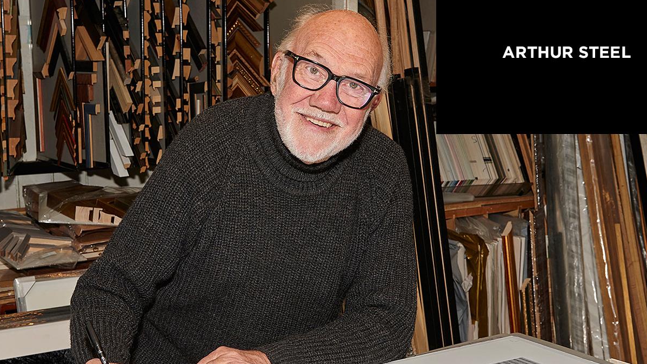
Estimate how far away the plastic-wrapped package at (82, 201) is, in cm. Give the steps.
Opposite edges: (22, 195), (135, 199)
Real span: about 34.8 cm
Span in the image = sqrt((135 - 22)^2 + (199 - 195)^2) = 113 px
Focal length: about 790 px
Depth = focal length * real span / span in the image = 790 * 34.8 / 113 = 243.3 cm
